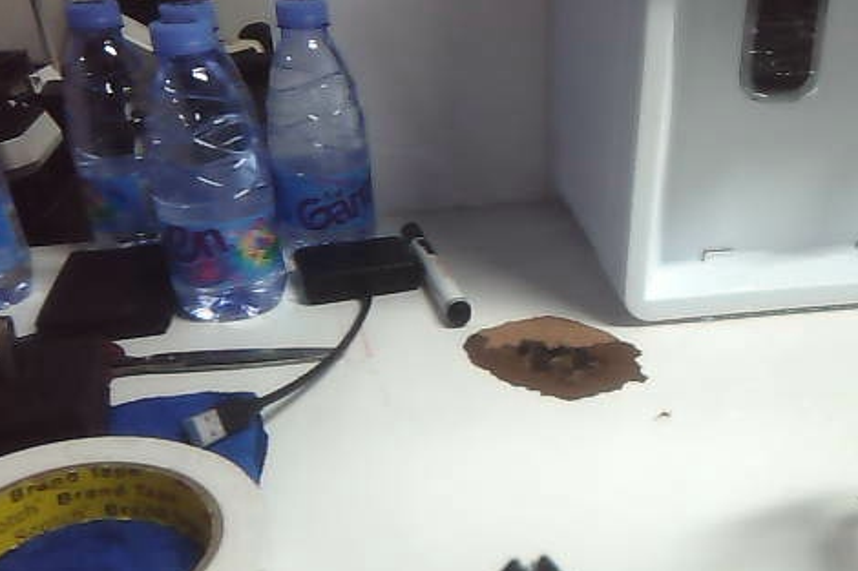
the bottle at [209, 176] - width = 6.6cm
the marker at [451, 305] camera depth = 50.0cm
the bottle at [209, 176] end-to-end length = 16.7cm
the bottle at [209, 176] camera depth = 47.6cm
